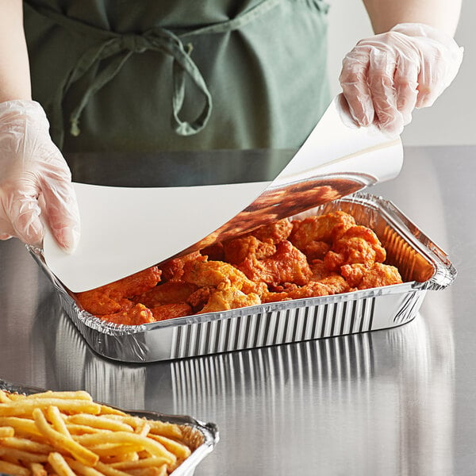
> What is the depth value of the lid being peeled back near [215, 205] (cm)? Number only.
109.1
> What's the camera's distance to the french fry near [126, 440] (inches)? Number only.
32.0
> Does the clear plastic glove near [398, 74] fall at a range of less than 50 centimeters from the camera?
No
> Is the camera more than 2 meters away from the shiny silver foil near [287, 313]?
No
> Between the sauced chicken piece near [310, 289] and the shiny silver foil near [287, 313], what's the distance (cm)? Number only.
3.3
